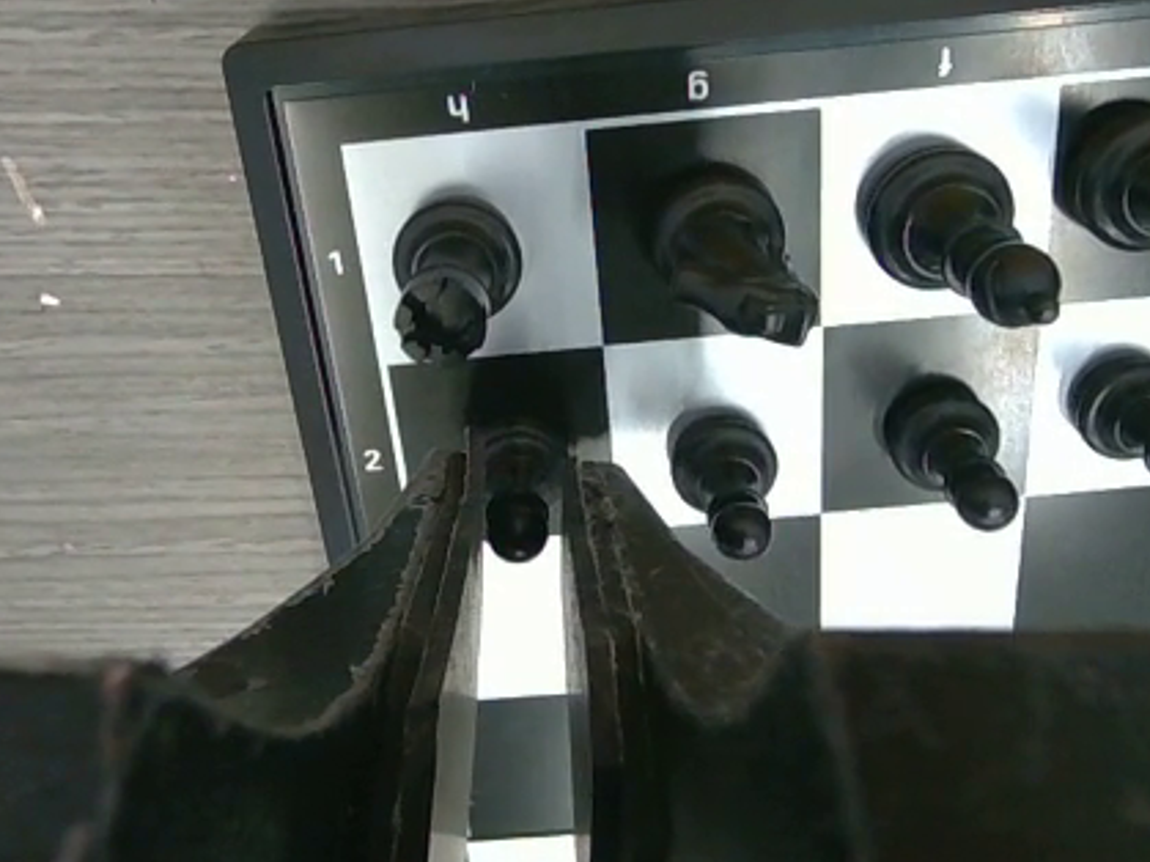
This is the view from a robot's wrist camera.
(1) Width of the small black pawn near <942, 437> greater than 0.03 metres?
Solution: No
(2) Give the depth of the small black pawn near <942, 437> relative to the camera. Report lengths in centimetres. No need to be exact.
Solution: Around 15 centimetres
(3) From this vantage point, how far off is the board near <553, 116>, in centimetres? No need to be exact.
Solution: Around 14 centimetres
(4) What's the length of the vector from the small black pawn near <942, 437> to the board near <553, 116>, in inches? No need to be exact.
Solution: Around 3 inches
